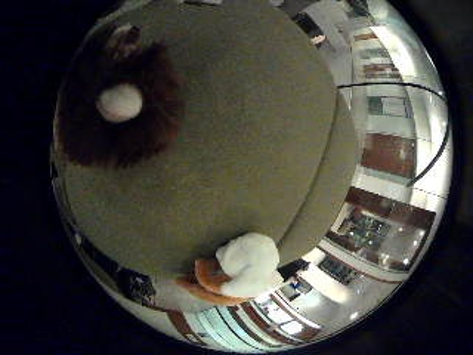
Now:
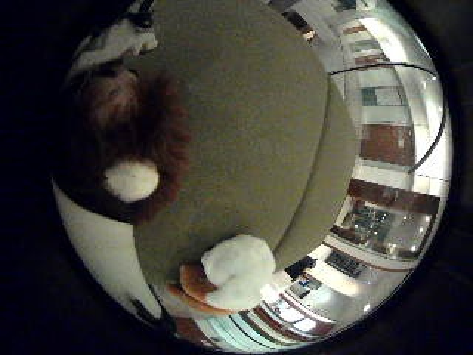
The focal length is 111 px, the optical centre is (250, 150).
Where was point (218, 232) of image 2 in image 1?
[227, 231]
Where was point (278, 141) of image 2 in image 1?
[288, 149]
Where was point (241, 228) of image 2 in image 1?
[248, 227]
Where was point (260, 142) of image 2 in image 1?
[273, 150]
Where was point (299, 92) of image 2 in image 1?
[310, 103]
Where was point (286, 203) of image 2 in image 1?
[289, 205]
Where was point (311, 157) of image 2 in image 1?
[315, 164]
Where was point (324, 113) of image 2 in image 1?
[330, 123]
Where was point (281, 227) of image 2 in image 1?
[283, 227]
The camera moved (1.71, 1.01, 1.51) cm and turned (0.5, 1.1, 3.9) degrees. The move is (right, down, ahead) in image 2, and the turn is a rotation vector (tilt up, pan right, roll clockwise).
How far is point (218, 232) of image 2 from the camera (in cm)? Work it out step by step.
Match in image 1: (227, 231)
Lens distortion: too large to triangulate
Estimated depth ≈ 12.9 cm
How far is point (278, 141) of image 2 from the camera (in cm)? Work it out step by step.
Match in image 1: (288, 149)
Lens distortion: small
With the camera's turn undone = (288, 149) rotated by (-0.5, -1.1, -3.9) degrees = (286, 147)
Parallax in x = 286 − 278 = 8 px, too small to triangulate
Estimated depth ≈ 16.9 cm
